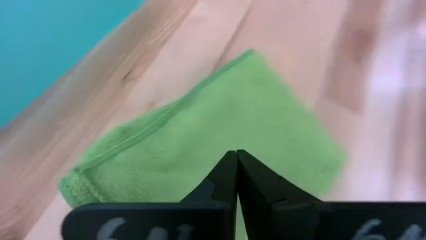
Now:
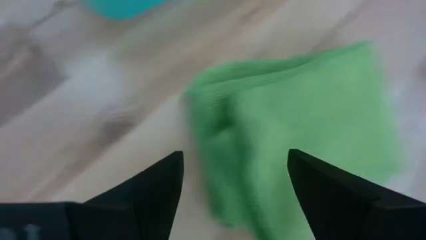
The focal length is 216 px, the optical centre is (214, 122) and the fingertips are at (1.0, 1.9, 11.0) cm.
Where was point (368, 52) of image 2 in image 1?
[258, 58]
